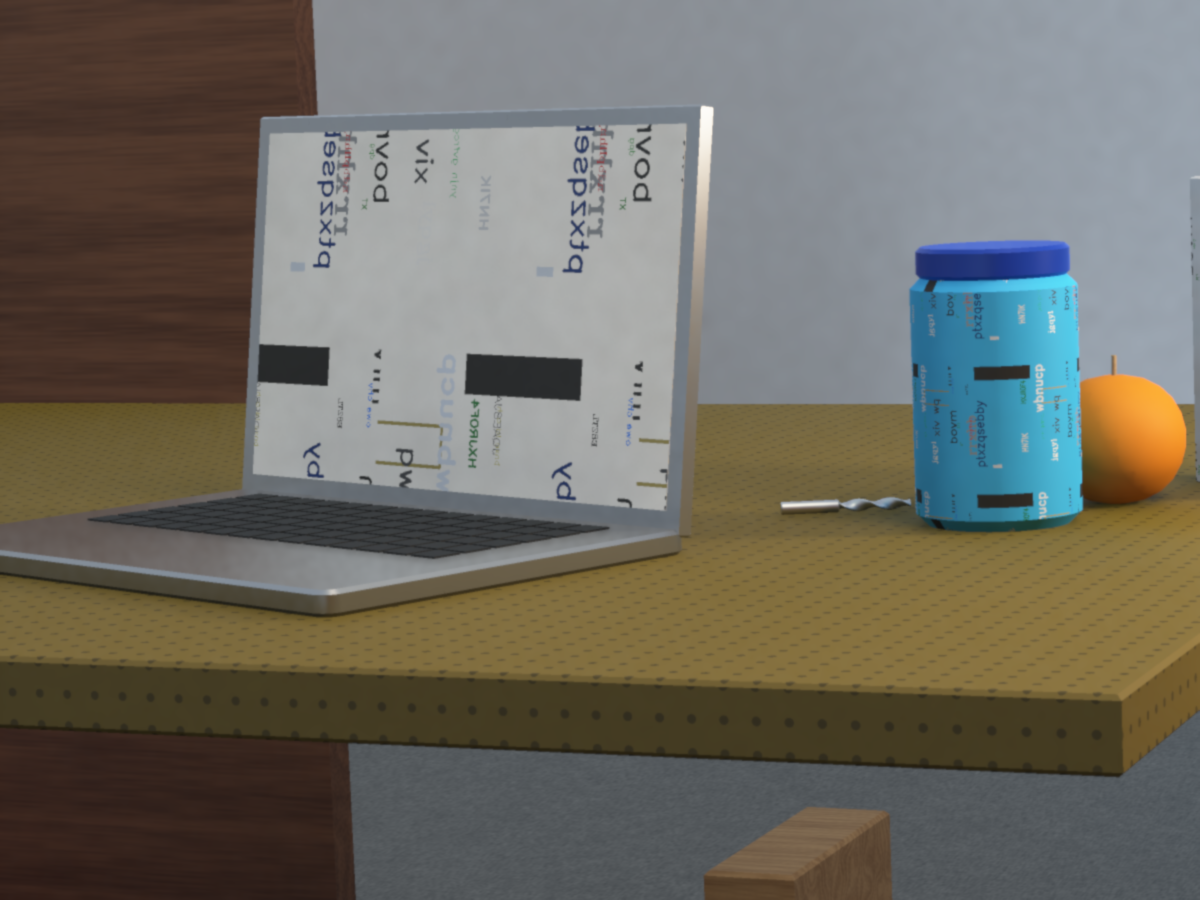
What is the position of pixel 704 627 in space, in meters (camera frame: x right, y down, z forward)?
(0.043, 0.072, 1.389)

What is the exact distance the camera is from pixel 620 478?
1624 millimetres

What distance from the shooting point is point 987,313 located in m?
1.616

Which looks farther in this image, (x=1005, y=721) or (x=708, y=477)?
(x=708, y=477)

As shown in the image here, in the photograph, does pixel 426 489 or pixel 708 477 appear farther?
pixel 708 477

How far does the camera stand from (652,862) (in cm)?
410.6

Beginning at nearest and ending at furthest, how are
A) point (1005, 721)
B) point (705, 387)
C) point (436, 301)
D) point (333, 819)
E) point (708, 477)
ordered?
point (1005, 721), point (436, 301), point (708, 477), point (333, 819), point (705, 387)

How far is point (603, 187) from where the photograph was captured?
1.637 m

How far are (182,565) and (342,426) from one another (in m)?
0.242

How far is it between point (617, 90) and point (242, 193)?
3149mm

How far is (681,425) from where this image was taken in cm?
159.7

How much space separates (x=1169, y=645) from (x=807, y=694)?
151mm

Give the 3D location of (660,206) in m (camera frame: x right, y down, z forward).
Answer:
(0.029, -0.115, 1.609)

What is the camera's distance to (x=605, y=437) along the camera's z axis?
64.25 inches

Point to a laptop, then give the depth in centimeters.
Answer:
(441, 367), 171.7 centimeters

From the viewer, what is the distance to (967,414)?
5.329 ft

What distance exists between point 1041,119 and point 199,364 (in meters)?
4.082

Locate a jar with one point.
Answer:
[996, 386]

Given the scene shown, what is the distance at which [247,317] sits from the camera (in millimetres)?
2805
